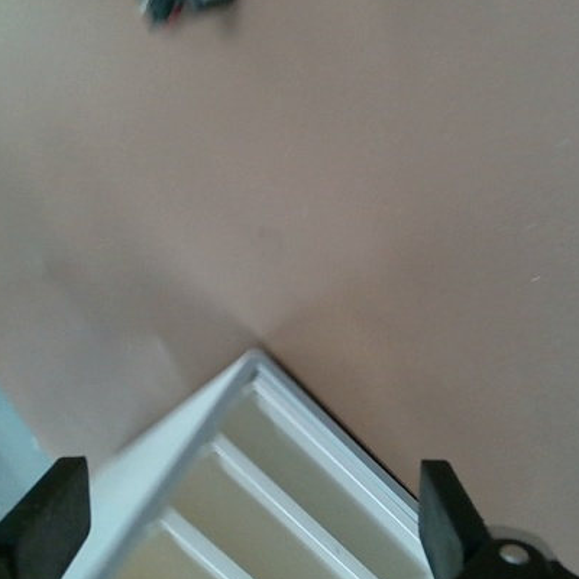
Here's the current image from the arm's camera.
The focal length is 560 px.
What's the vertical misalignment between the gripper heading and the drawer fronts at <258, 505>, seen in the wrist cam in centimeters? Use a full sentence.
For the arm to point straight at the drawer fronts at <258, 505>, its up/down shift in the gripper's own frame is 13.7 centimeters down.
Looking down the gripper's axis, how far ahead of the tips is the drawer fronts at <258, 505> in centimeters? Use a full sentence.
In the gripper's forward direction, the gap from the tips to the drawer fronts at <258, 505> measures 25.7 centimeters.
